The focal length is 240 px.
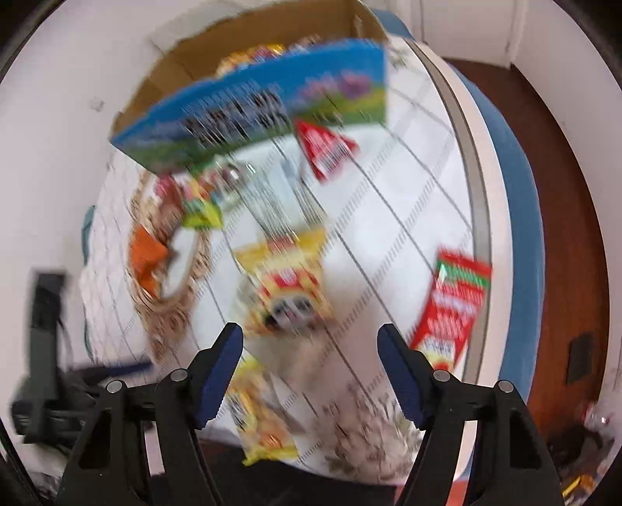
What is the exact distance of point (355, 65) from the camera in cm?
15.0

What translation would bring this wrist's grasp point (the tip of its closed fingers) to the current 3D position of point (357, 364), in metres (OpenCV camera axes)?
(0.045, 0.057, 0.078)

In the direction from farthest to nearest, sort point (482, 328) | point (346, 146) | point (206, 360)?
point (346, 146)
point (482, 328)
point (206, 360)

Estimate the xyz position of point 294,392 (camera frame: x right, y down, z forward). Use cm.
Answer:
(-1.3, 13.2, 22.2)

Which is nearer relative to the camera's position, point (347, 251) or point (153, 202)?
point (347, 251)

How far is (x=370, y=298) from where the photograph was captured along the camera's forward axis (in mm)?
209

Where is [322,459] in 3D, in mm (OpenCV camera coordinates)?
(17, 224, 208)

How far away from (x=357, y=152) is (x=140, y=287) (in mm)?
331

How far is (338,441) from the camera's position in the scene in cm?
20.5

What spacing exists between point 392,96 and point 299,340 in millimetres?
295

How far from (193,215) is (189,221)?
0.011m

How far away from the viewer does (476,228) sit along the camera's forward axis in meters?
0.183

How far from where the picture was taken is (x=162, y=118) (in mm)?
184

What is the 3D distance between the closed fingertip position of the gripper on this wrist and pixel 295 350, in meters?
0.107

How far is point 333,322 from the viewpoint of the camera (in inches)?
8.47

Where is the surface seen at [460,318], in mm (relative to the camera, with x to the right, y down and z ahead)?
(138, 50, 182)

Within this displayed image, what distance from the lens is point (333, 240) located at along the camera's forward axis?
8.59 inches

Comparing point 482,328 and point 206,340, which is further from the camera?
point 206,340

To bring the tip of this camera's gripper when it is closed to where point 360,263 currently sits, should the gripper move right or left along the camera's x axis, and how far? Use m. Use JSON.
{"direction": "right", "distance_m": 0.046}

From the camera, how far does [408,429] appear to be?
0.608 ft

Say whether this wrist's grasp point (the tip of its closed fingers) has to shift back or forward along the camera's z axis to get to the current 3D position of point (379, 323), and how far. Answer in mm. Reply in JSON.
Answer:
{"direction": "forward", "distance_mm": 76}

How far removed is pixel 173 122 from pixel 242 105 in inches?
3.17

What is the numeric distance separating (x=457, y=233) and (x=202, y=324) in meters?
0.295

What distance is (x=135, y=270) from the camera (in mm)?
268

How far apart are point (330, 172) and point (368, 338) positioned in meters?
0.163

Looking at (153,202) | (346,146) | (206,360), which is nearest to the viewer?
(206,360)
